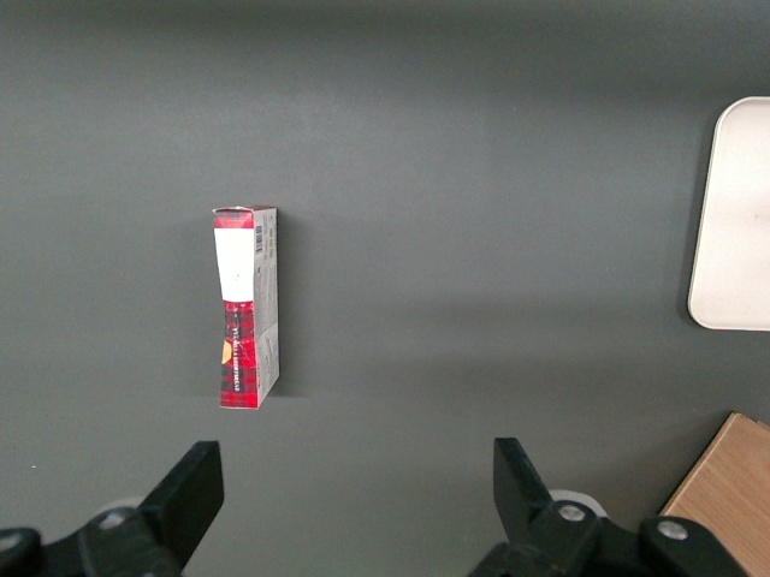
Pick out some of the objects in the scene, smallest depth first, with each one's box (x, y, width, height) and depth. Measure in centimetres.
- red and white box: [213, 206, 66, 203], 44.1 cm
- white tray: [689, 97, 81, 234], 54.8 cm
- brown wooden box: [662, 414, 108, 163], 55.0 cm

